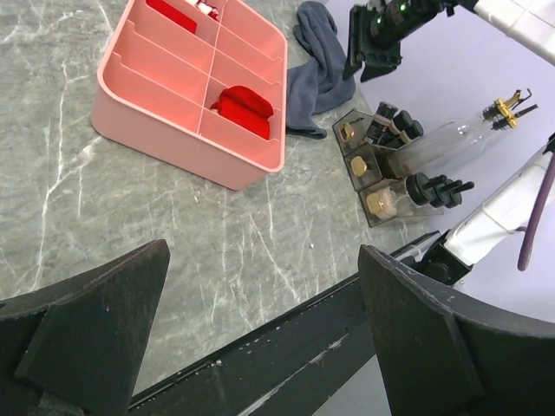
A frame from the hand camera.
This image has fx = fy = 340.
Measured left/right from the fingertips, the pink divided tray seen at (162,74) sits 151 millimeters to the left.
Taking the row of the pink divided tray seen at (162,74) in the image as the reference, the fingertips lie below it.
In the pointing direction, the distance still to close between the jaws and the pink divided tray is 344 millimeters.
